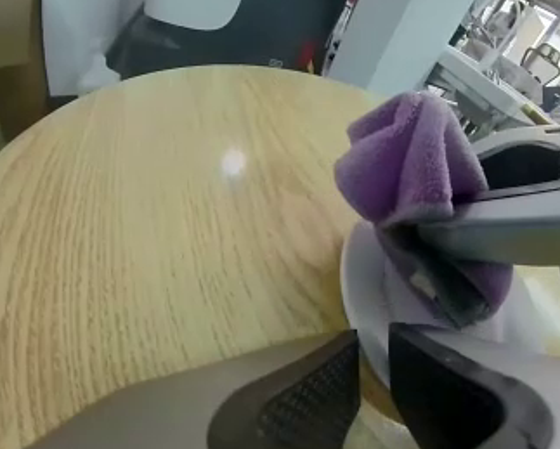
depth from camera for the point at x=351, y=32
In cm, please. Depth: 66.2 centimeters.
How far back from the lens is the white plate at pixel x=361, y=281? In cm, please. Its depth is about 13.4 centimeters.
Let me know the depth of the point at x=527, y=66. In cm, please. Its depth is about 161.8 centimeters.
